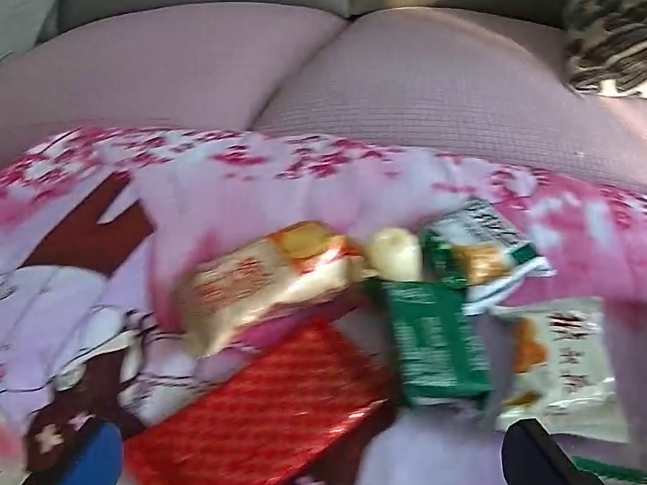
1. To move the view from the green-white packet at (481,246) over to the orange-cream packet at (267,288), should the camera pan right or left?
left
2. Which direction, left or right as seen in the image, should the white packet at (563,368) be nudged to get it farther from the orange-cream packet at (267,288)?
right
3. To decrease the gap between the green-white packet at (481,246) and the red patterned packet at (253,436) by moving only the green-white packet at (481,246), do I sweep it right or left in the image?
left
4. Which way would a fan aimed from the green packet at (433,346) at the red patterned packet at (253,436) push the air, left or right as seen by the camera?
left
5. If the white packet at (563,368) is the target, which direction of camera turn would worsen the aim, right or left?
left
